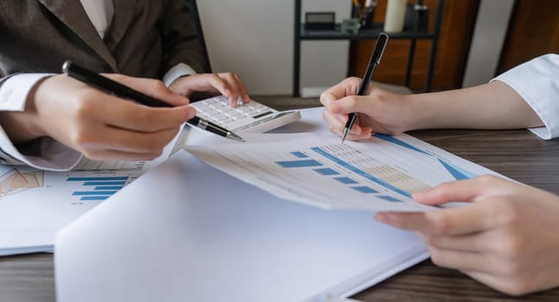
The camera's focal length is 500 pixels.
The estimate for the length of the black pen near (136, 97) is 13.1 cm.
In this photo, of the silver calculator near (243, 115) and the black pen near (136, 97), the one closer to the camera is the black pen.
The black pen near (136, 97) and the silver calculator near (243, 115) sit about 14.5 cm from each other.
